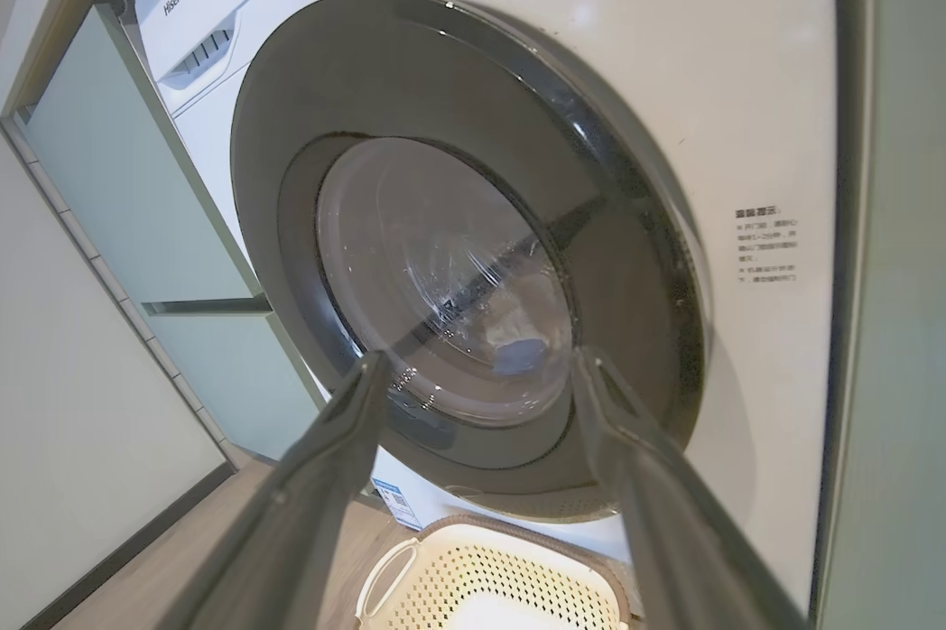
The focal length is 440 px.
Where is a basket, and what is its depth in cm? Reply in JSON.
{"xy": [490, 577], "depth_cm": 59.5}
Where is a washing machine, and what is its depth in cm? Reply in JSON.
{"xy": [526, 154], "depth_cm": 26.0}
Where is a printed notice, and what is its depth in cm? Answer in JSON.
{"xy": [763, 226], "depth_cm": 23.5}
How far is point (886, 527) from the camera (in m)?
0.289
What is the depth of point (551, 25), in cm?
23.7
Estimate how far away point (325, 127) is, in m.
0.351
